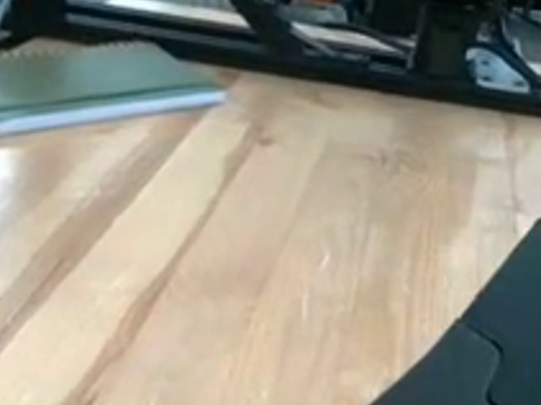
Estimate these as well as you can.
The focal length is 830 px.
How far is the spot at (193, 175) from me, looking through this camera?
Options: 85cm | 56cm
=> 56cm
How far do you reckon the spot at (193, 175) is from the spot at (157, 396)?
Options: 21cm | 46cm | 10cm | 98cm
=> 21cm
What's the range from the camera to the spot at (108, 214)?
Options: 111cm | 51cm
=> 51cm
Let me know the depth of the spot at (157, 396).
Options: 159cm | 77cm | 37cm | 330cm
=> 37cm
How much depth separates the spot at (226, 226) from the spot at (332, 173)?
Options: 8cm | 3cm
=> 8cm
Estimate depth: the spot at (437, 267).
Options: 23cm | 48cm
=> 48cm
